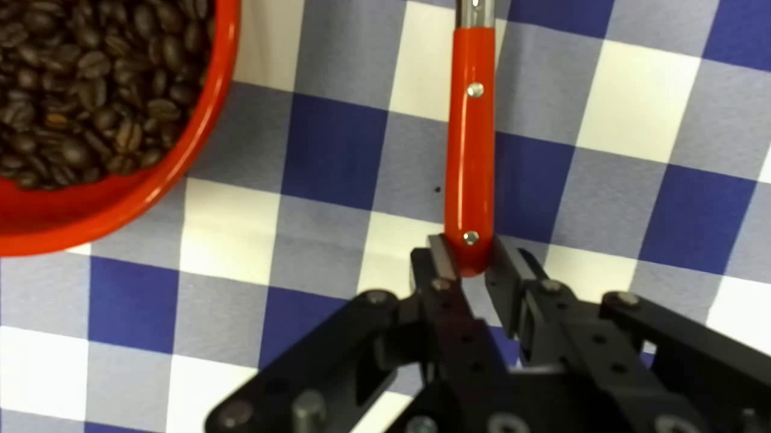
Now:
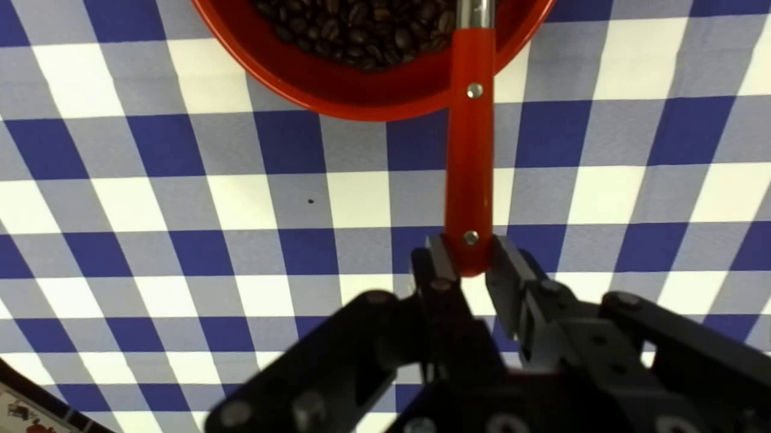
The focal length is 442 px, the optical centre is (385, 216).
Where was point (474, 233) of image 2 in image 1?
moved
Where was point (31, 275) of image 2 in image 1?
out of view
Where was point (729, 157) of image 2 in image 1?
hidden
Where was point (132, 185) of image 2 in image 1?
out of view
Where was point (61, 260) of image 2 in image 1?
out of view
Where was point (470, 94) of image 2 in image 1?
moved
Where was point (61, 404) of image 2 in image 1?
out of view
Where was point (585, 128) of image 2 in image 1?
hidden
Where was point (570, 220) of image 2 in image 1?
out of view
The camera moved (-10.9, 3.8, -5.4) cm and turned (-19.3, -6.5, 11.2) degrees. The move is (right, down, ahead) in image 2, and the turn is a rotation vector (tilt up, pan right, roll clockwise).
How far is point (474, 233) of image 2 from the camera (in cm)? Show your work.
Same point in image 1: it moved, so can't triangulate
Depth by eye ≈ 15.6 cm
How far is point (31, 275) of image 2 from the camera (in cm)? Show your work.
Same point in image 1: out of view, so can't triangulate
Depth by eye ≈ 35.4 cm
